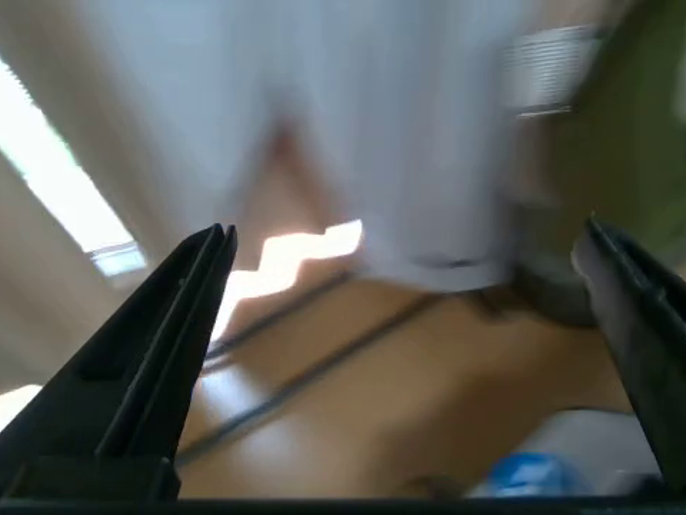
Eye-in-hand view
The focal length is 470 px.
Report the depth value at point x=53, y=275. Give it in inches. 27.6 inches
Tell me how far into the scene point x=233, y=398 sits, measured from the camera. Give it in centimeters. 89.1 centimeters
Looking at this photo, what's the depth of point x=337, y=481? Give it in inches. 31.4 inches
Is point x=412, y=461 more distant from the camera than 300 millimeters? yes
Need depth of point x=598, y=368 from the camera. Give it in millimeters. 865 millimeters
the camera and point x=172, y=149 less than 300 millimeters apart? no
